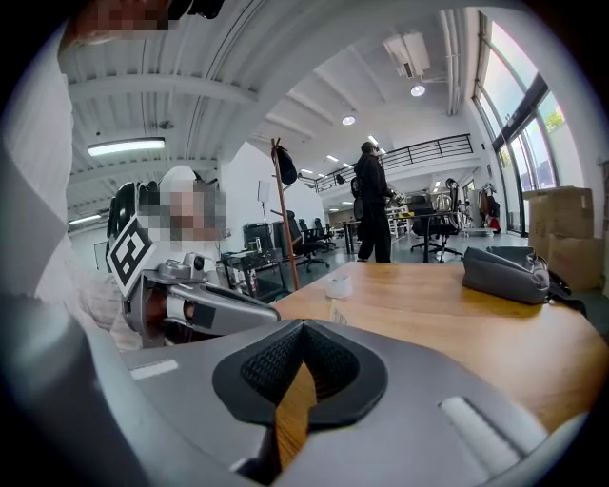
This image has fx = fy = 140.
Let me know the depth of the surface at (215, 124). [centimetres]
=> Approx. 157.3 centimetres.
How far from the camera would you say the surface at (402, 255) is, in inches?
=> Approx. 97.1 inches.
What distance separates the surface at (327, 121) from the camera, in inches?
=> Approx. 158.1 inches.
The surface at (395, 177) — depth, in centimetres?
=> Approx. 452.7 centimetres.
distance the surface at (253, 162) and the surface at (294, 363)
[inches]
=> Approx. 155.4 inches.
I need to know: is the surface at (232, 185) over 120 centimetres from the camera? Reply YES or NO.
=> YES.
